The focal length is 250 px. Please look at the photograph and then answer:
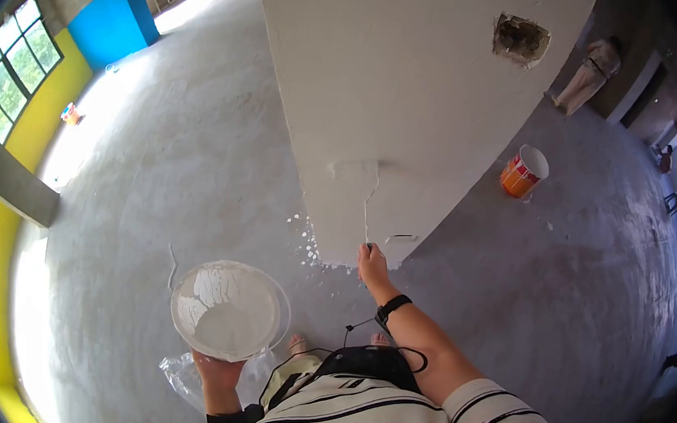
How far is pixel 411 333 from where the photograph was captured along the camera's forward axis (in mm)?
402

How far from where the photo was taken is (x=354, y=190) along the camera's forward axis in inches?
25.41

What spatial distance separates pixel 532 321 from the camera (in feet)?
4.149

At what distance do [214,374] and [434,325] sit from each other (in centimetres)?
41.0

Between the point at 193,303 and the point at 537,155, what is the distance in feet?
6.743

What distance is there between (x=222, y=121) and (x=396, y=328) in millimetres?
2116

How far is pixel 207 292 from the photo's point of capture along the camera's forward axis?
42.0 cm

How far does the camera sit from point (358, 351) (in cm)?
42.9

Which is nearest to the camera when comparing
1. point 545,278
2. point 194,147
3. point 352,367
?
point 352,367

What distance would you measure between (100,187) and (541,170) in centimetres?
388.0

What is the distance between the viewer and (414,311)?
0.445 meters

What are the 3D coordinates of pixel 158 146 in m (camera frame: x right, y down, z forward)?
(-1.638, -0.596, 1.827)

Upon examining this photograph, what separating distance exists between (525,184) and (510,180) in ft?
0.463

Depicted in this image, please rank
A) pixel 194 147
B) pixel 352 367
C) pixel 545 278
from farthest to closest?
pixel 194 147
pixel 545 278
pixel 352 367

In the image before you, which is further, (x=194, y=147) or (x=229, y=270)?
(x=194, y=147)

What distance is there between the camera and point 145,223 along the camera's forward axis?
150.8 cm

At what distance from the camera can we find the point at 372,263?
0.542 m

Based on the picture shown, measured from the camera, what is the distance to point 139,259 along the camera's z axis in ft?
4.646

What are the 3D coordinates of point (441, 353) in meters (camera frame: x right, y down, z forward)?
(0.163, 0.223, 0.331)

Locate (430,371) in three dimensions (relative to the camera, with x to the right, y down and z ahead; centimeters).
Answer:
(14.2, 24.6, 31.6)

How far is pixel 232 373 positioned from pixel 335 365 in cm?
19.7

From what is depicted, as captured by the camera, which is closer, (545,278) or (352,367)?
(352,367)
